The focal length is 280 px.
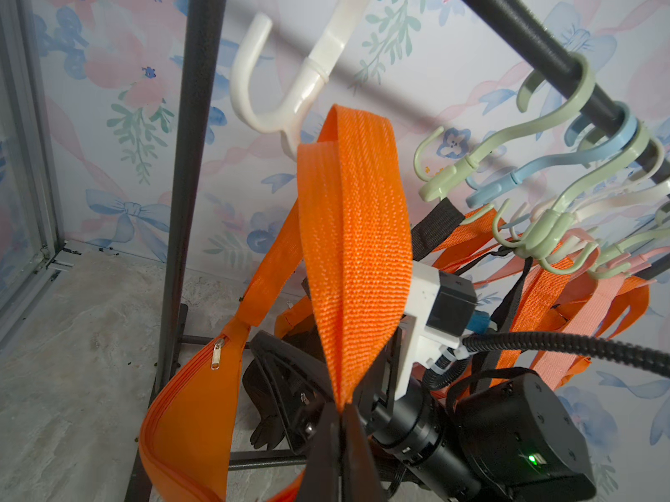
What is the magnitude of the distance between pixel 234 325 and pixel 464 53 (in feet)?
1.567

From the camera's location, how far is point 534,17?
0.531 ft

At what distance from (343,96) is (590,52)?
1.278 feet

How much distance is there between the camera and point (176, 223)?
220 millimetres

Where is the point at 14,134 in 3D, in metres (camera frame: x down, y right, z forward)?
(-0.148, -0.436, 0.394)

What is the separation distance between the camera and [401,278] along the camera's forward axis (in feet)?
0.317

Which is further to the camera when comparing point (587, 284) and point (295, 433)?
point (587, 284)

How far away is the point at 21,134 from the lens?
39.8 cm

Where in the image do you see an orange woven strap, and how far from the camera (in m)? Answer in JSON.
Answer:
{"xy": [353, 226], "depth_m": 0.092}

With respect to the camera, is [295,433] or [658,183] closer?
[295,433]

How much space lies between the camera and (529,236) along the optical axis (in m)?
0.262

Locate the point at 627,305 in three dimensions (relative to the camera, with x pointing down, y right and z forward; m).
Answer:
(0.073, 0.423, 0.395)

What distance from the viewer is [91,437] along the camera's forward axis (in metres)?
0.380

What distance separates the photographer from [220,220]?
0.568 m

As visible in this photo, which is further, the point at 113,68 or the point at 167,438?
the point at 113,68

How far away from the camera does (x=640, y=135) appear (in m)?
0.209

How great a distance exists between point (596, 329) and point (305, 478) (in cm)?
49.5

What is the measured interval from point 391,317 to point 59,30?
0.516 meters
